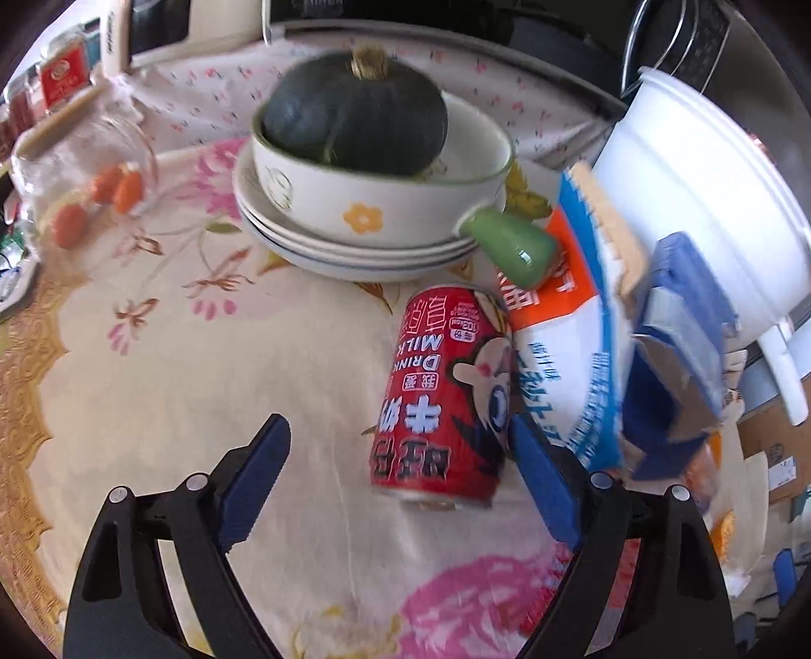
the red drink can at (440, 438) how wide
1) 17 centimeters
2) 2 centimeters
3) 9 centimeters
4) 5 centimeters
4)
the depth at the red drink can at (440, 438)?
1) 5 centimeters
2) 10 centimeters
2)
